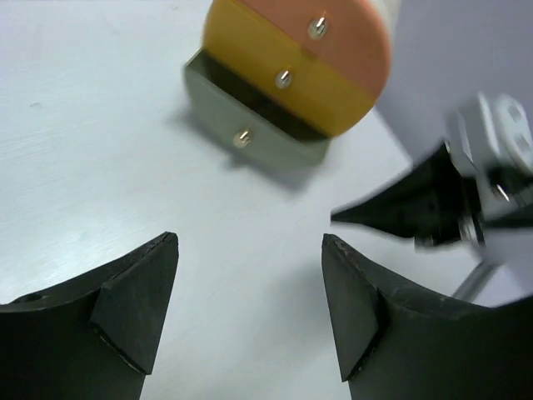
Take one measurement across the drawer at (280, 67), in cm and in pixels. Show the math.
Physical size ≈ 22.0 cm
Edges: (208, 16), (356, 122)
Size in pixels = √((356 - 208)² + (122 - 16)²) = 182 px
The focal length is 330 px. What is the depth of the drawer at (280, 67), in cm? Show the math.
Distance = focal length × physical size / size in pixels = 330 × 22.0 / 182 = 39.9 cm
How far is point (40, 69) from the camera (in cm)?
41.7
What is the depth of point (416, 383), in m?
0.063
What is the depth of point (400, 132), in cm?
71.7
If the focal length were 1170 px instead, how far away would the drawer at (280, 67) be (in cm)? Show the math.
Distance = focal length × physical size / size in pixels = 1170 × 22.0 / 182 = 141.4 cm
